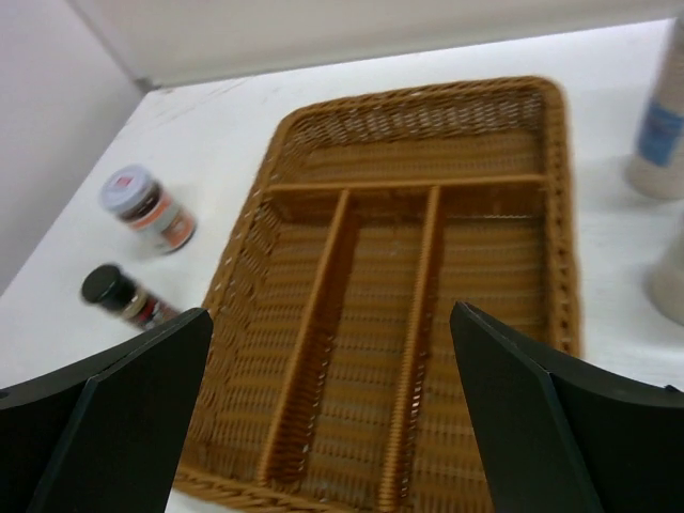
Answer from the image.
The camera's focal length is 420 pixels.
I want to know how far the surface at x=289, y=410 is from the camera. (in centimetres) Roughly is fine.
about 30 centimetres
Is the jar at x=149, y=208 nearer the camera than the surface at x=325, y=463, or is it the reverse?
the surface at x=325, y=463
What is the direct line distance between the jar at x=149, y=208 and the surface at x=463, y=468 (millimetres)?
about 398 millimetres
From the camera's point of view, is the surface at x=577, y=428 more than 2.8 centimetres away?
yes
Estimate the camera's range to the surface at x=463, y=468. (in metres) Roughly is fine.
about 0.28 metres
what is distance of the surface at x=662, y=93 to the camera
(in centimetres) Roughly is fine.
about 29 centimetres
